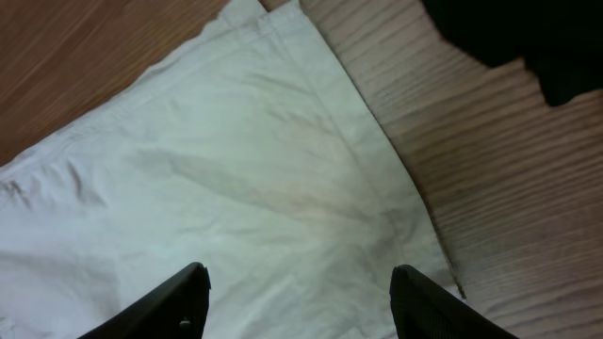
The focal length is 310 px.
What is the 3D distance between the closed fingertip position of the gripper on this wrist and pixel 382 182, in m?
0.164

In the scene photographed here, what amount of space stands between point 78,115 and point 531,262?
1.427 feet

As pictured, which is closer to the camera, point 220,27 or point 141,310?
point 141,310

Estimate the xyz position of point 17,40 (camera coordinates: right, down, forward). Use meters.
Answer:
(-0.302, -0.138, 0.326)

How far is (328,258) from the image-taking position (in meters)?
0.268

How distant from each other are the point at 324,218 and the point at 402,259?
2.81 inches

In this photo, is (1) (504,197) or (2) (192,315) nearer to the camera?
(2) (192,315)

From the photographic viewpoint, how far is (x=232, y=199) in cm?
28.5

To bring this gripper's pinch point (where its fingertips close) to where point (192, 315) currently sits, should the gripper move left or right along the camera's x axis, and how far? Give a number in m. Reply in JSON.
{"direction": "left", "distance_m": 0.029}

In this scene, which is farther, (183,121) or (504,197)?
(183,121)

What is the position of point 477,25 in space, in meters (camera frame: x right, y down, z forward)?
(0.118, -0.095, 0.201)

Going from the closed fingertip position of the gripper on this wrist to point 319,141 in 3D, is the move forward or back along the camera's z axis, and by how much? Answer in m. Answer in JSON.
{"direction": "forward", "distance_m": 0.157}

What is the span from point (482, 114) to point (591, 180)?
0.081 metres

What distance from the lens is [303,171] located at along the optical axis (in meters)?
0.260

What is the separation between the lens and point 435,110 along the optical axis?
22.3 cm

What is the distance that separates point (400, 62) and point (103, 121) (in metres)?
0.292

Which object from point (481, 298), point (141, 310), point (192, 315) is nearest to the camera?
point (141, 310)

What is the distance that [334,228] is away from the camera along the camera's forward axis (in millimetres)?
261

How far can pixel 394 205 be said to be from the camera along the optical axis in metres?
0.244

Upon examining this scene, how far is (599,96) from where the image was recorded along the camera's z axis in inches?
7.64

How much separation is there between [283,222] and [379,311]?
0.371 feet

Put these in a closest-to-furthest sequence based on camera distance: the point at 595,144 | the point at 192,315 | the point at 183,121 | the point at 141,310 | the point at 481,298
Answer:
the point at 141,310 → the point at 192,315 → the point at 595,144 → the point at 481,298 → the point at 183,121

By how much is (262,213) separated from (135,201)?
0.475 feet

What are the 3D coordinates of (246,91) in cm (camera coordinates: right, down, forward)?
(-4.5, -6.6, 26.2)

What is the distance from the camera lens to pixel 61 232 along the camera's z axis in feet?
1.184

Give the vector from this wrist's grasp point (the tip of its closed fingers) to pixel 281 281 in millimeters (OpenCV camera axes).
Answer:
(-16, 71, 191)

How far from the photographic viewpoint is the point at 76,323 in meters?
0.383
